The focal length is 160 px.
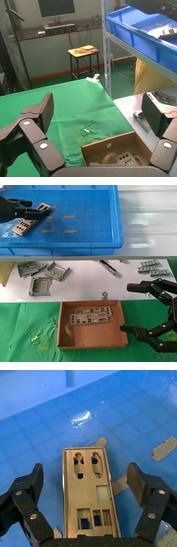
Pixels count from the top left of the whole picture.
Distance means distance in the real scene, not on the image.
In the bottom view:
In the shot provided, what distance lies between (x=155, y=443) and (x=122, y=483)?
8.3 cm

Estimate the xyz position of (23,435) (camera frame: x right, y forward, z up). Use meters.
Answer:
(-0.095, 0.227, 0.034)

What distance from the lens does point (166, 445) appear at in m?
0.236

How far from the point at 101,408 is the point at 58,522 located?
189mm

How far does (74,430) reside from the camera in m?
0.238

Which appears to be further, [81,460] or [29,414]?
[29,414]

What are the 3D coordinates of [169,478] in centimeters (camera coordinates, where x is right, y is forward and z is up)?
(10.0, 20.8, -2.5)

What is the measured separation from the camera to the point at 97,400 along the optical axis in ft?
0.907

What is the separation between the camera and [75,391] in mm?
284

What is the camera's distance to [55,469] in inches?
7.96

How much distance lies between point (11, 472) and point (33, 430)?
73 mm

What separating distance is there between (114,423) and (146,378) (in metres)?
0.142

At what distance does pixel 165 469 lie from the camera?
21.4 centimetres

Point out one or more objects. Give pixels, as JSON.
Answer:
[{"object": "plate", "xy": [89, 492]}]

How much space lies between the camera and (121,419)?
257 mm

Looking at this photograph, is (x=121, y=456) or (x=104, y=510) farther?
(x=121, y=456)

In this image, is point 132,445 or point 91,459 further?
point 132,445

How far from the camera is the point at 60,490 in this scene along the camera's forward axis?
188 millimetres
